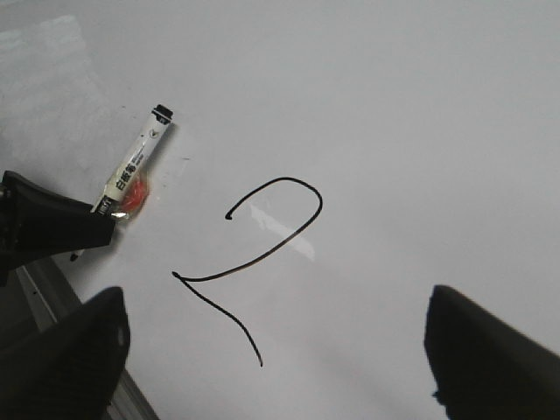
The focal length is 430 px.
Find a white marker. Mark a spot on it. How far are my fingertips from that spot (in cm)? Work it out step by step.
Where the fingertips would meet: at (285, 317), depth ≈ 11.7 cm
White marker: at (158, 122), depth ≈ 32.2 cm
Ahead = object depth − fingertip depth = 32.2 − 11.7 = 20.5 cm
Right of the fingertips ≈ -9.4 cm
Down from the fingertips ≈ -9.1 cm
Distance = √(ahead² + right² + down²) = √(20.5² + (-9.4)² + (-9.1)²) = 24.3 cm
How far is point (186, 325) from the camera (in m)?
0.291
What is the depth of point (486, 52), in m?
0.238
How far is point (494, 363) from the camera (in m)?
0.083
